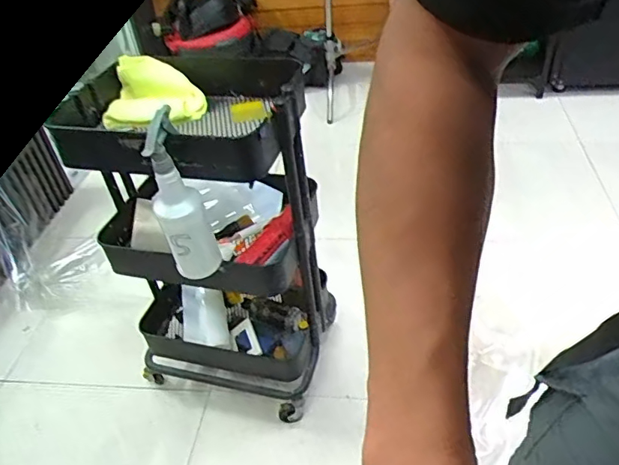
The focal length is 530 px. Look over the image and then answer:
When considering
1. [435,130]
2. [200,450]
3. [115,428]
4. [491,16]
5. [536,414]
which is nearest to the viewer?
[491,16]

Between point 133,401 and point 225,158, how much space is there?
0.798 meters

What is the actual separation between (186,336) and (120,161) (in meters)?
0.512

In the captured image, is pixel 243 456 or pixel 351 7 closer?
pixel 243 456

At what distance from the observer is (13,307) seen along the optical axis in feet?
5.278

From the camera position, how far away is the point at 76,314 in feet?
5.283

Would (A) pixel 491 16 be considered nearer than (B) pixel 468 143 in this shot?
Yes

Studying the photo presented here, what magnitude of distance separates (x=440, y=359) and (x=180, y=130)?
32.65 inches

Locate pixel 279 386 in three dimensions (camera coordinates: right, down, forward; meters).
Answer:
(-0.070, 0.357, 1.228)

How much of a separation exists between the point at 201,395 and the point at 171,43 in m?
1.639

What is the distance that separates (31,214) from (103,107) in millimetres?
984

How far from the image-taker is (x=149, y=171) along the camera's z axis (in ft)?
2.917

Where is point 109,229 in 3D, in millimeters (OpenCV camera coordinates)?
(-431, -6, 1140)

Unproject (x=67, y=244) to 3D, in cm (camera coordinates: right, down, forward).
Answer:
(-89.9, 4.6, 196.7)

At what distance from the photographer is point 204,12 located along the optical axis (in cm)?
201.0

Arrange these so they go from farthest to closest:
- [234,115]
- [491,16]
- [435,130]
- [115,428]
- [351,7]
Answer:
[351,7]
[115,428]
[234,115]
[435,130]
[491,16]

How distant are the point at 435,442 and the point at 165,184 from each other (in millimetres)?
666

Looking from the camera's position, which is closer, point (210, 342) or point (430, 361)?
point (430, 361)

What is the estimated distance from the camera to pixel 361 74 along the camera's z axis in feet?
8.566

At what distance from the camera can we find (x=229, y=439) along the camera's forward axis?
1.219m

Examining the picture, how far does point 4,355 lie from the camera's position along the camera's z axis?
1.520m

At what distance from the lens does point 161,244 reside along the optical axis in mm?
1070

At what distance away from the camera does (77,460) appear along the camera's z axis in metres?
1.307
